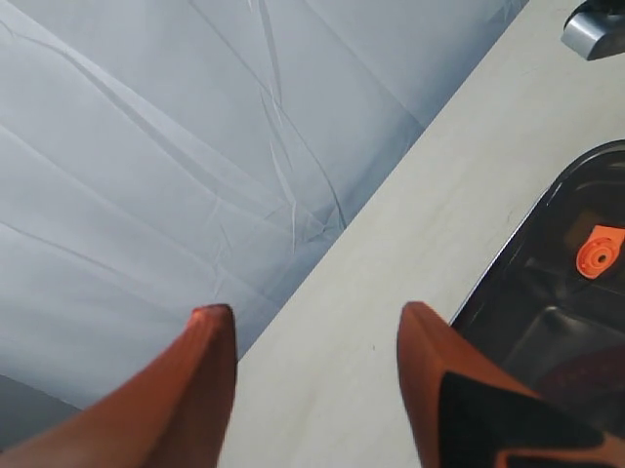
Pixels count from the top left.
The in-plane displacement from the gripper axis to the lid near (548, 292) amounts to 7 inches right and 5 inches down.
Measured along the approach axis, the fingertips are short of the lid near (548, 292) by 10 inches.
